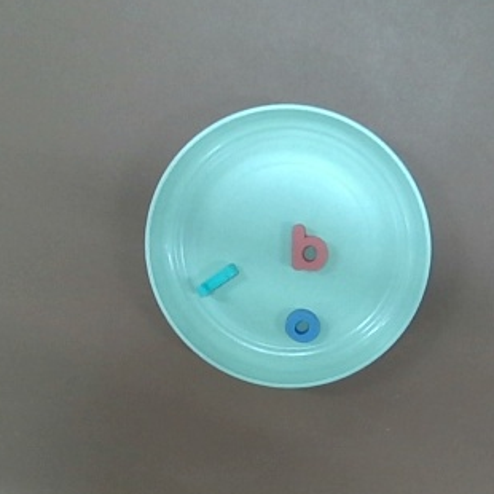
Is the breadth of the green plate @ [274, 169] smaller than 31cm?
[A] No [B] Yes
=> B
